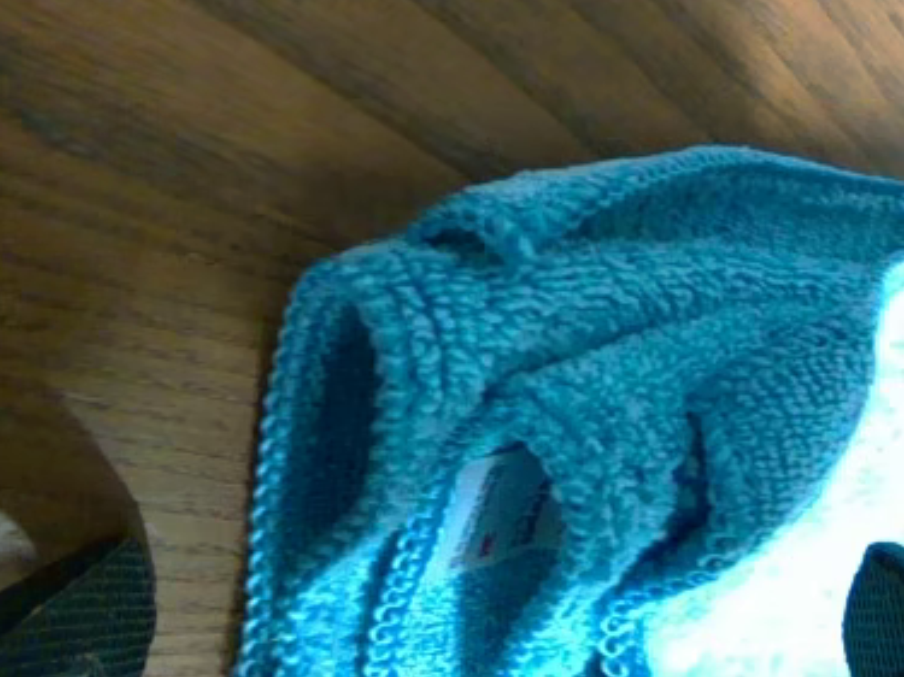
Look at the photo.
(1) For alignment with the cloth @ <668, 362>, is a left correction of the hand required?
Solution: No
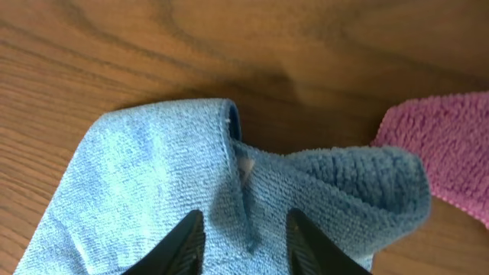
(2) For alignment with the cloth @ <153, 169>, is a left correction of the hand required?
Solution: Yes
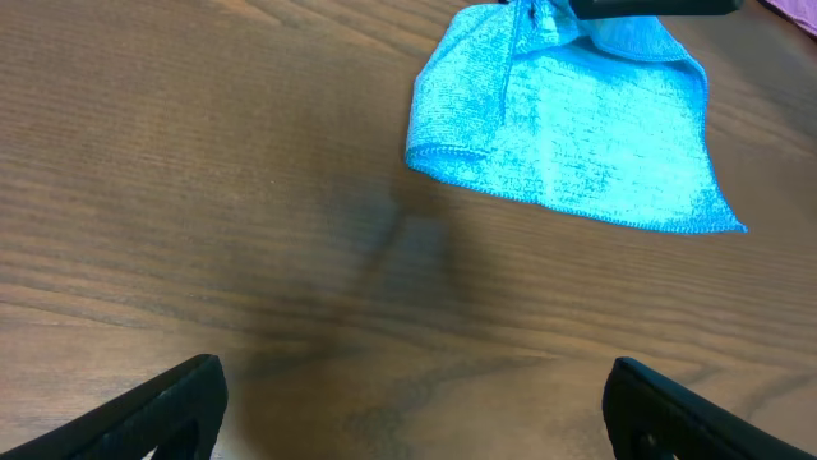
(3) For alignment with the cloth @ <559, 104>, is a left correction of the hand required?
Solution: No
